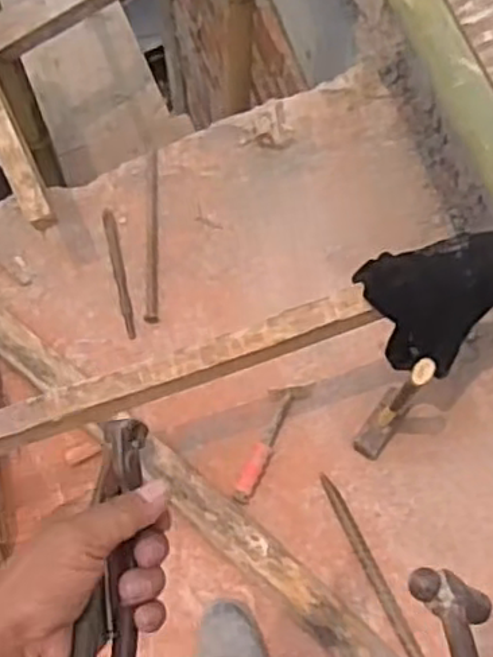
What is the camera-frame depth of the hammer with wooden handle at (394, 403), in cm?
131.0
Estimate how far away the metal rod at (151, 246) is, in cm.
157.7
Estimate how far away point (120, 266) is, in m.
1.550
